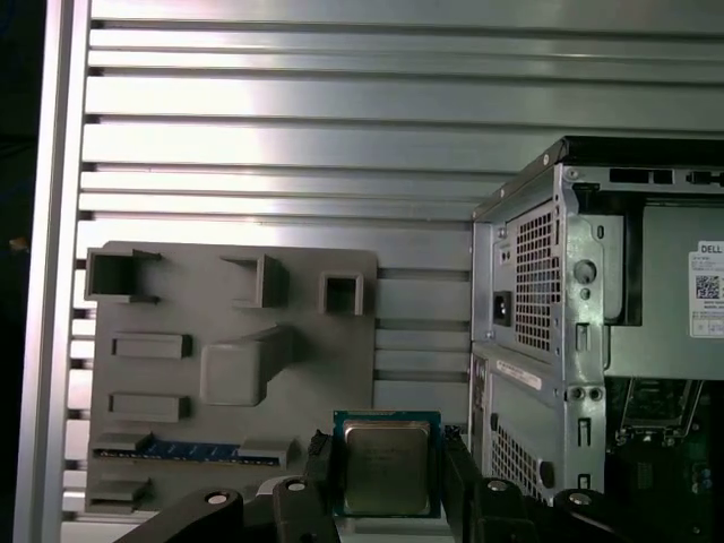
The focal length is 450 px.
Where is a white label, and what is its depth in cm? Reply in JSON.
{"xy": [703, 327], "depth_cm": 19.4}
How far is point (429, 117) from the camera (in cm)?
35.9
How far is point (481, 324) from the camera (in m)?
0.340
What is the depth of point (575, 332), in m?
0.181
